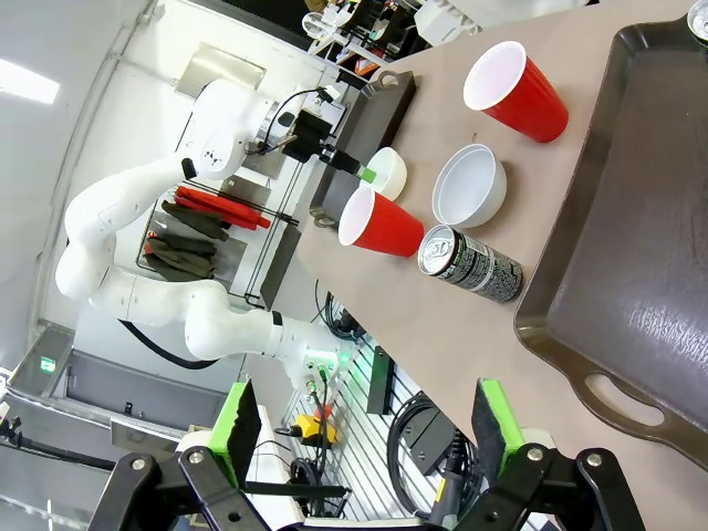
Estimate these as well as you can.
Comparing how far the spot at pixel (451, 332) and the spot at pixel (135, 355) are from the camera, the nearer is the spot at pixel (451, 332).
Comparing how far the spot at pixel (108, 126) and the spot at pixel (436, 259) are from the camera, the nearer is the spot at pixel (436, 259).
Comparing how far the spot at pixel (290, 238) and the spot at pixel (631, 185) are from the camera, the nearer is the spot at pixel (631, 185).
